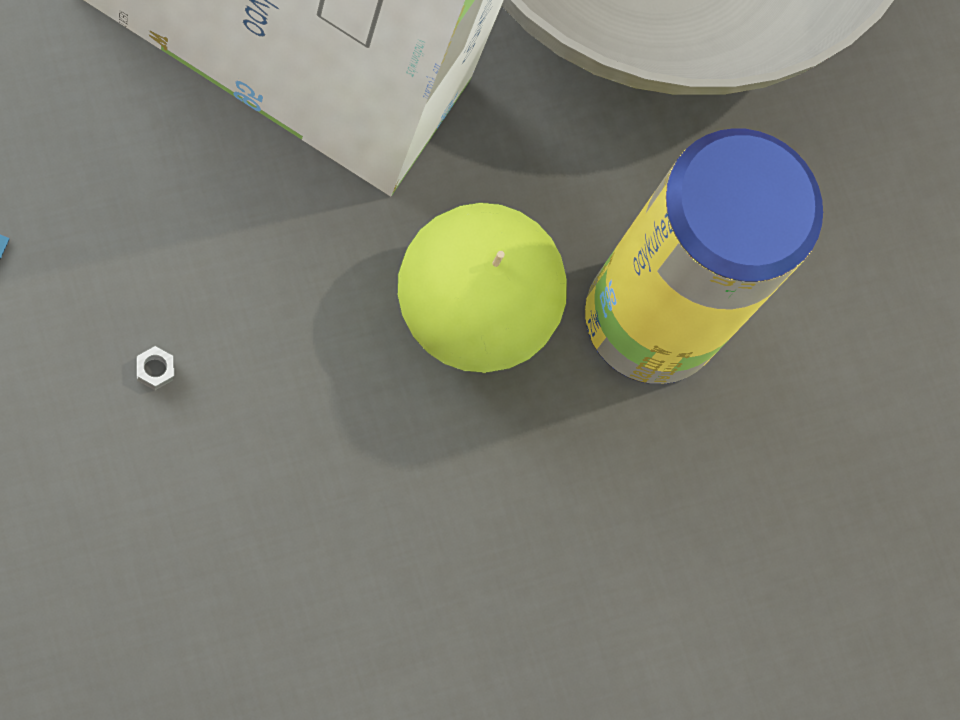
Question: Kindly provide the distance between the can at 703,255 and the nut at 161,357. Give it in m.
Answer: About 0.211 m apart.

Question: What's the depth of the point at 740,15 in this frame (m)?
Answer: Roughly 0.901 m.

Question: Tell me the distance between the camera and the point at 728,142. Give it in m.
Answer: Depth: 0.744 m.

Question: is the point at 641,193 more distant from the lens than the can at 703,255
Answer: yes

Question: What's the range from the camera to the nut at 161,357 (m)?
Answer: I'd say 0.825 m.

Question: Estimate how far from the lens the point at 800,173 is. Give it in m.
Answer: 0.745 m or so.

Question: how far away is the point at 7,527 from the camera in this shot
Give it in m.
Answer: The camera is 0.804 m from the point at 7,527.

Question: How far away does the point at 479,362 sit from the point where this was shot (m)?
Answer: Maybe 0.814 m.

